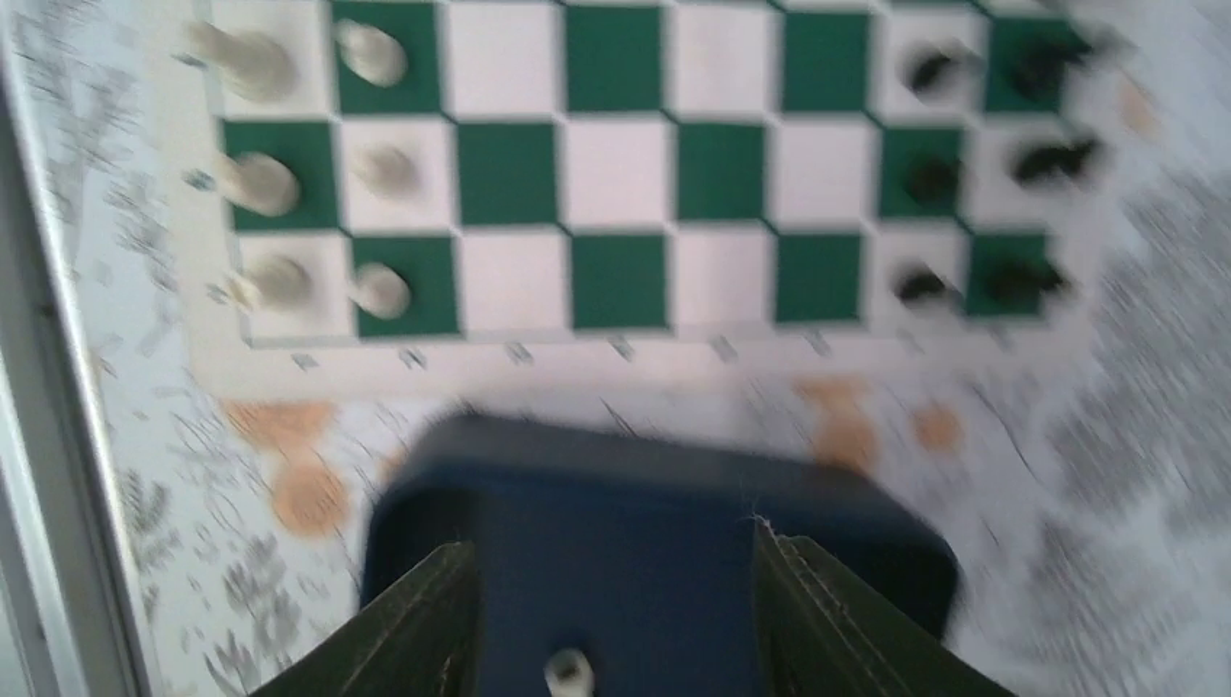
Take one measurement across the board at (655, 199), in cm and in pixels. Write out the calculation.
True span ≈ 33.5 cm
Edges: (169, 199), (1109, 199)
Span in the image = 1109 − 169 = 940 px
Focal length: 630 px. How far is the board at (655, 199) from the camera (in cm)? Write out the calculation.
Depth = focal length × true span / span in the image = 630 × 33.5 / 940 = 22.5 cm
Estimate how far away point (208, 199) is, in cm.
20.4
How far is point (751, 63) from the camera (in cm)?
21.1
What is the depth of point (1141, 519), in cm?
26.3
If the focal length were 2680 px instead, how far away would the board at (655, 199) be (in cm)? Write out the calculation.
Depth = focal length × true span / span in the image = 2680 × 33.5 / 940 = 95.5 cm
